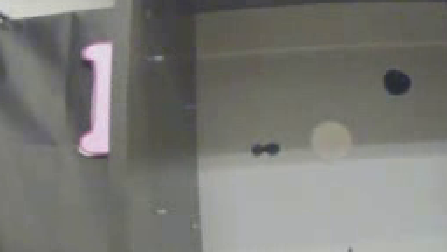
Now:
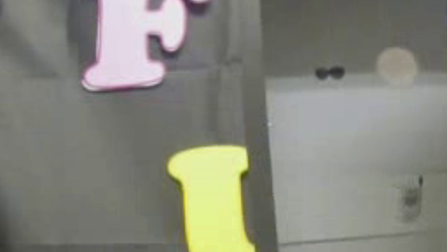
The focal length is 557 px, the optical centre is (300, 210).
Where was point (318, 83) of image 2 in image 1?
[253, 159]
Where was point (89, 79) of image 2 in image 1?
[84, 145]
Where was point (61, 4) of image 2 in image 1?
[60, 72]
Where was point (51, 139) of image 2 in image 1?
[47, 201]
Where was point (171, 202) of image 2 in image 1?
out of view
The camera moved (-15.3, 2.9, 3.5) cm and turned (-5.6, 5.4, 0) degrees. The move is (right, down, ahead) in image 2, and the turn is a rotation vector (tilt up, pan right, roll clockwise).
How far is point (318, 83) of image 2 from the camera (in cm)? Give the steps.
In image 1: (253, 159)
Lens distortion: too large to triangulate
Depth ≈ 67.2 cm
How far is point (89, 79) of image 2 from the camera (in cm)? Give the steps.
In image 1: (84, 145)
Lens distortion: too large to triangulate
Depth ≈ 105.0 cm
